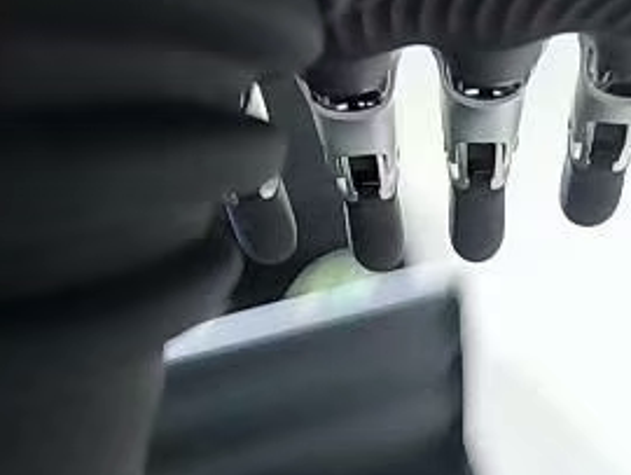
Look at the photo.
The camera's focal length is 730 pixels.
Where along the depth axis is pixel (x=43, y=76), counting from the camera? Spell it out. Answer: Five centimetres.
Distance of pixel (x=368, y=136) from the lens? Spell it out. Answer: Seventeen centimetres.
distance from pixel (x=384, y=115) to pixel (x=148, y=396)? Spell it out. Answer: Eleven centimetres.
Depth to pixel (x=510, y=64), please. Spell it out. Answer: Fifteen centimetres.
I'd like the distance from the camera to pixel (x=587, y=200). Spell it out. Answer: Seventeen centimetres.
For this image, determine the depth of pixel (x=459, y=57). Spell it out. Answer: Fourteen centimetres.
Depth of pixel (x=384, y=115) from the viewer? Spell it out. Answer: Seventeen centimetres.
Is the separation between pixel (x=148, y=396) and the camera under 8.1 centimetres? Answer: Yes.
